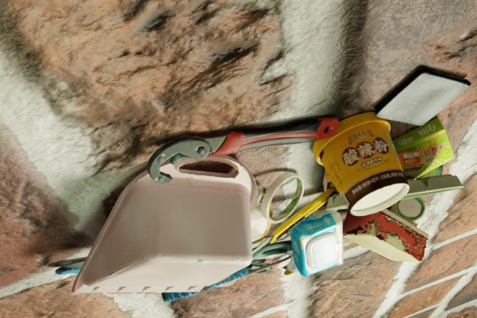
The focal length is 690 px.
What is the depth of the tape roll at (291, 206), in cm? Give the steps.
Edges: (295, 172), (270, 221)
Physical size ≈ 8.4 cm
Size in pixels = √((295 − 270)² + (221 − 172)²) = 55 px
Distance from the camera = focal length × physical size / size in pixels = 690 × 8.4 / 55 = 105.4 cm
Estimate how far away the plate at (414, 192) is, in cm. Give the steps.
Edges: (325, 206), (460, 181)
Physical size ≈ 22.8 cm
Size in pixels = √((460 − 325)² + (206 − 181)²) = 137 px
Distance from the camera = focal length × physical size / size in pixels = 690 × 22.8 / 137 = 114.8 cm
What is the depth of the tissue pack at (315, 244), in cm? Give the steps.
Edges: (315, 212), (315, 273)
Physical size ≈ 11.3 cm
Size in pixels = 273 − 212 = 61 px
Distance from the camera = focal length × physical size / size in pixels = 690 × 11.3 / 61 = 127.8 cm
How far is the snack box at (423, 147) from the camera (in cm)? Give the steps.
Edges: (401, 163), (448, 138)
Physical size ≈ 9.0 cm
Size in pixels = √((448 − 401)² + (163 − 138)²) = 53 px
Distance from the camera = focal length × physical size / size in pixels = 690 × 9.0 / 53 = 117.2 cm
